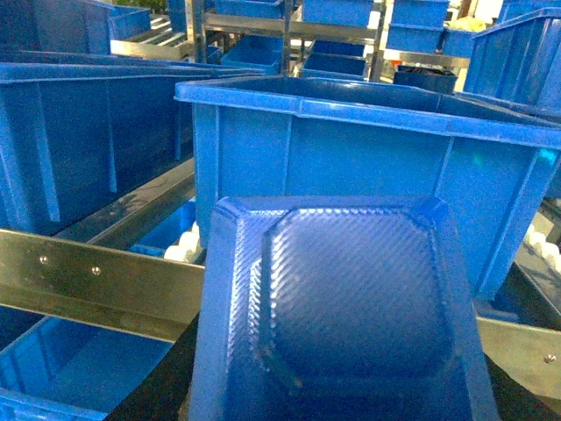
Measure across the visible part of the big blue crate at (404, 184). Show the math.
Actual span ~ 30.6 cm
Endpoints: (195, 146), (536, 208)
Apparent span = sqrt((536 - 195)**2 + (208 - 146)**2) = 347 px
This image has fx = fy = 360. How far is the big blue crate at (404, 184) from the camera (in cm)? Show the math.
Depth = focal length * actual span / apparent span = 360 * 30.6 / 347 = 31.7 cm
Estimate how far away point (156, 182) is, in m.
0.525
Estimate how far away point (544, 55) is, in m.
0.638
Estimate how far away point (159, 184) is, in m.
0.513
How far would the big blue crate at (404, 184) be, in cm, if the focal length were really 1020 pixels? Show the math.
Depth = focal length * actual span / apparent span = 1020 * 30.6 / 347 = 89.9 cm
